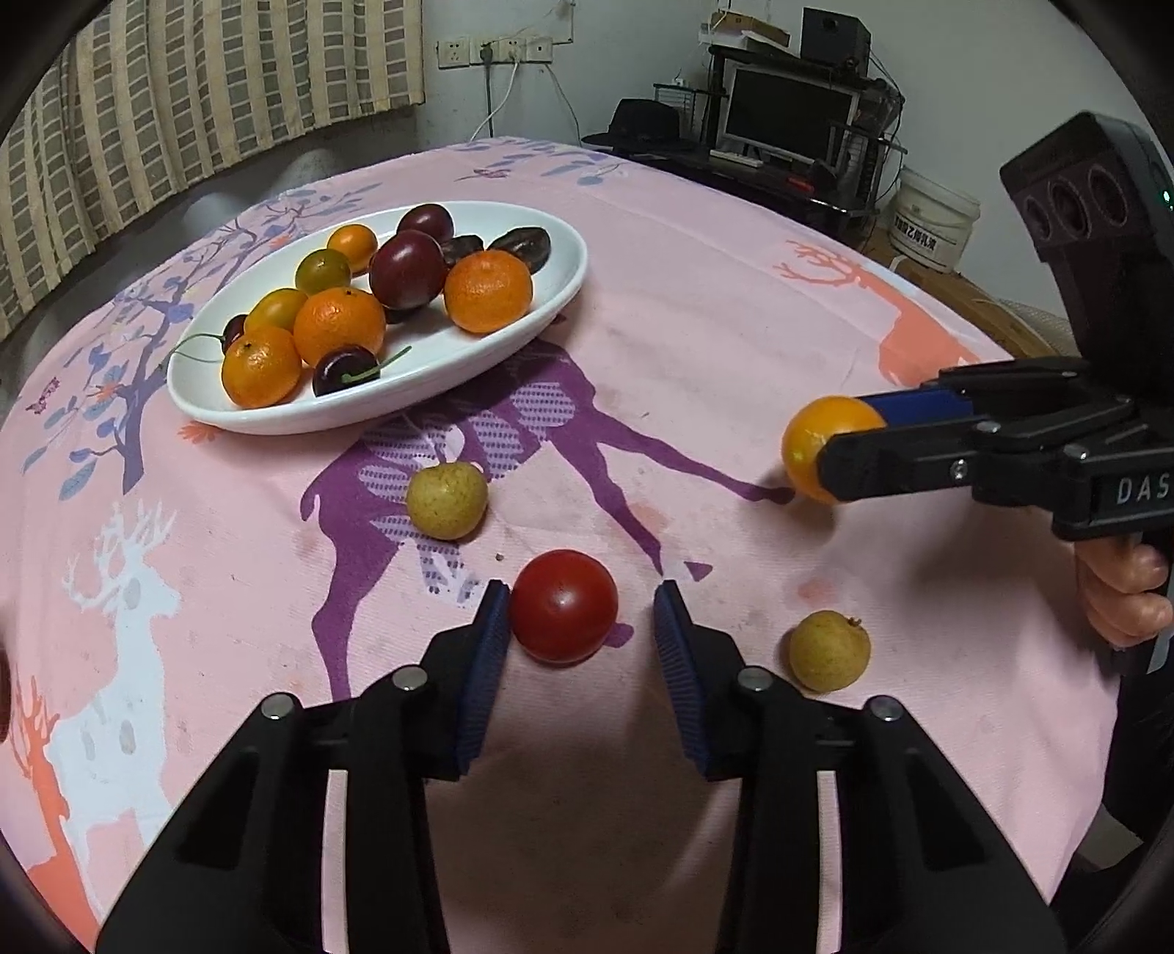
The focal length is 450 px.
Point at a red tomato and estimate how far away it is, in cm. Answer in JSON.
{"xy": [564, 601], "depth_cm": 11.1}
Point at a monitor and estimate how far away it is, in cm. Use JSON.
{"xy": [764, 124], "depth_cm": 99.4}
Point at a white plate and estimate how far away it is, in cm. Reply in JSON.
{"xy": [454, 359], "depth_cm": 15.3}
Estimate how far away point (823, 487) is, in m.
0.111
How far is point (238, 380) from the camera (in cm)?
15.6
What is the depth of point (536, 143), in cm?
53.8
